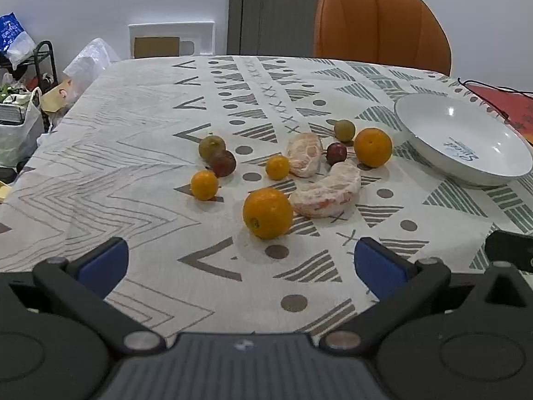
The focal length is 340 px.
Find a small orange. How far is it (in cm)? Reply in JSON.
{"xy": [266, 212], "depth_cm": 25.2}
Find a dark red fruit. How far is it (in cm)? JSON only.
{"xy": [338, 151], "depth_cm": 34.9}
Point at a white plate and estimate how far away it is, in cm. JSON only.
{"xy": [453, 135], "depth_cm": 42.6}
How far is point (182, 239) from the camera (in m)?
0.257
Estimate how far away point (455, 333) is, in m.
0.054
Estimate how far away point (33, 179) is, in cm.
29.8
